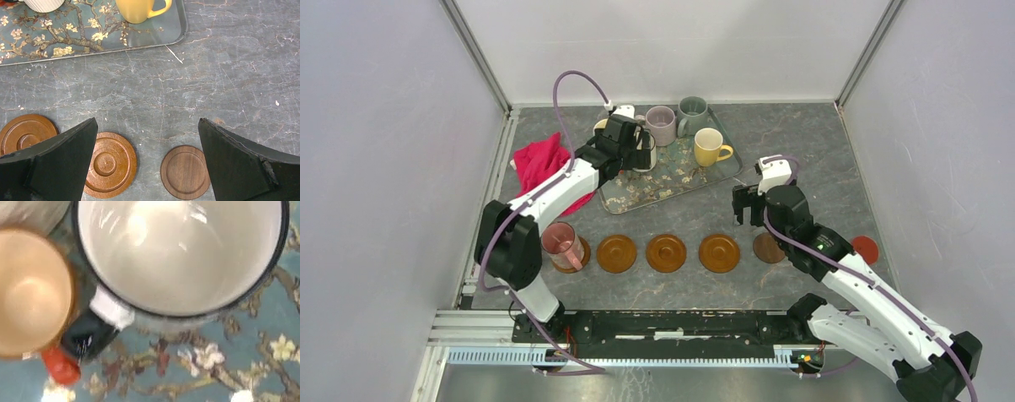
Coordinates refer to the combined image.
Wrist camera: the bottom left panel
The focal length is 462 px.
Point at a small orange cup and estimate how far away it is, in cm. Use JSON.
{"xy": [9, 292], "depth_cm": 26.7}
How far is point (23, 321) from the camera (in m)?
0.271
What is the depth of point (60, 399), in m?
0.280
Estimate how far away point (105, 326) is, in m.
0.198
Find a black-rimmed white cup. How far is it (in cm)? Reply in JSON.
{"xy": [180, 215], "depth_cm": 27.8}
